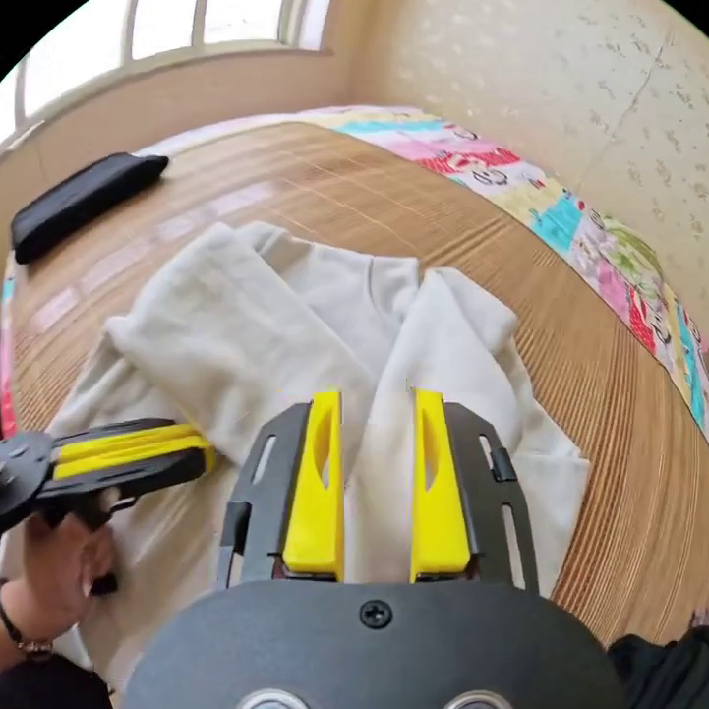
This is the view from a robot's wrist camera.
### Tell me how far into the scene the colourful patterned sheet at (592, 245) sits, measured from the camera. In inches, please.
Approximately 24.7 inches

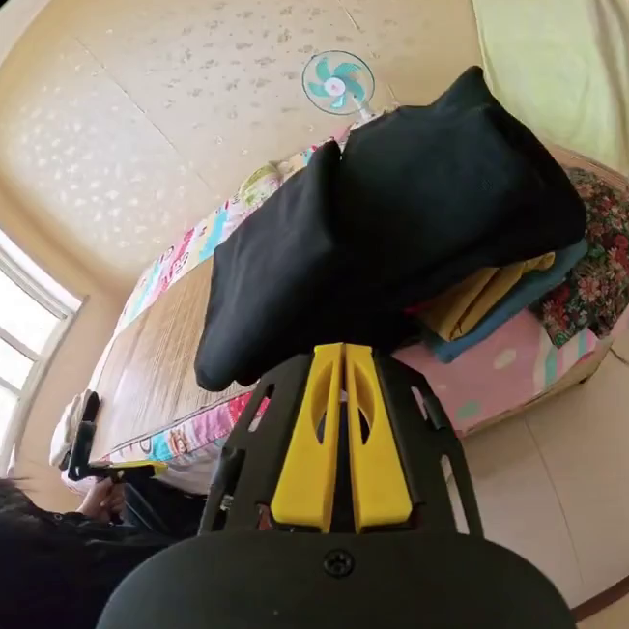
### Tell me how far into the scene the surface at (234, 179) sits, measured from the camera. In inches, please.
Approximately 66.0 inches

